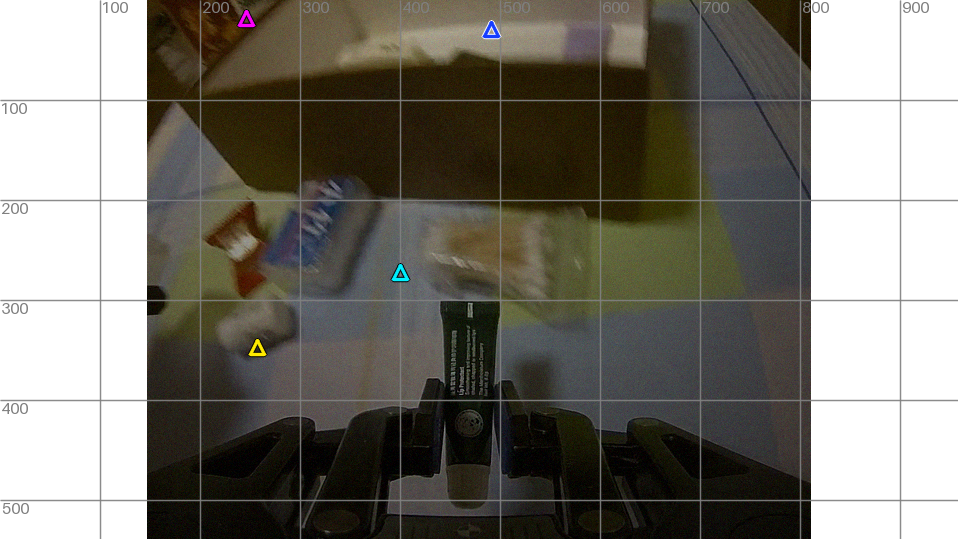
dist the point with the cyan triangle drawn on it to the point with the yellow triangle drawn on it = 0.110 m
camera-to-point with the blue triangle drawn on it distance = 0.415 m
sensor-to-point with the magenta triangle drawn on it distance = 0.528 m
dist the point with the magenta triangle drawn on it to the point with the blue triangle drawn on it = 0.393 m
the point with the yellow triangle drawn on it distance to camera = 0.272 m
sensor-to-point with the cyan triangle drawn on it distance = 0.284 m
